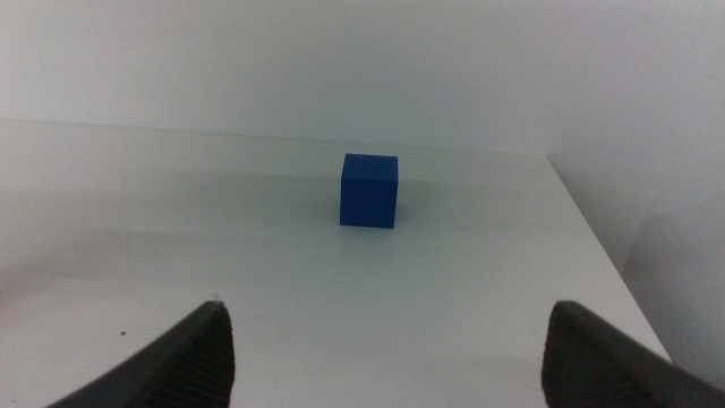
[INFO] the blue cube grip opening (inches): 2.0
